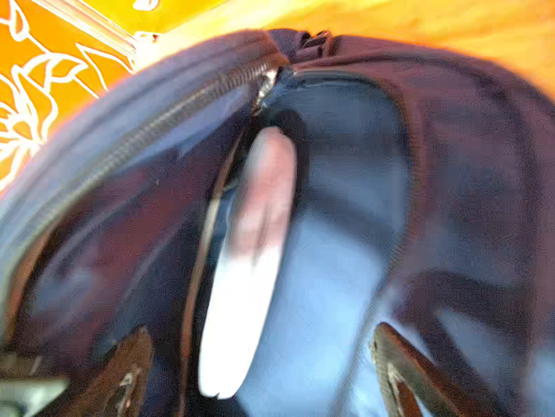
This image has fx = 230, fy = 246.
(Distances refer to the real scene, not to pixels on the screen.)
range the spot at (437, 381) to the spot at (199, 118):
11 centimeters.
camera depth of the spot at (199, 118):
8 centimeters.
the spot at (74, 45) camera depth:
45 centimeters.
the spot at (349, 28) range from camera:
26 centimeters.
